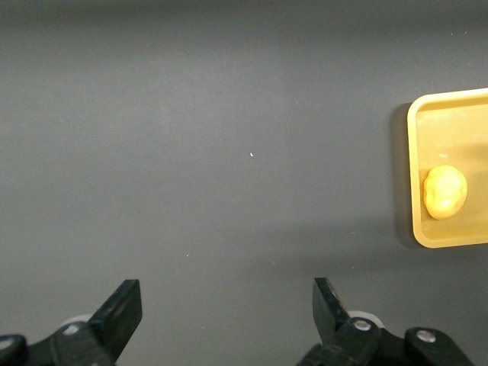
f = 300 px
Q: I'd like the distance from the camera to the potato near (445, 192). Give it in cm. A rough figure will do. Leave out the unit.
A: 47
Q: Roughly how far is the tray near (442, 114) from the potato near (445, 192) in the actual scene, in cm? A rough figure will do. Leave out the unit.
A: 14
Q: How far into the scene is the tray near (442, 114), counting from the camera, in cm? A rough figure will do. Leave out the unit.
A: 52
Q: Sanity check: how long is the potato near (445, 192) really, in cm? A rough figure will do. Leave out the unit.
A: 9
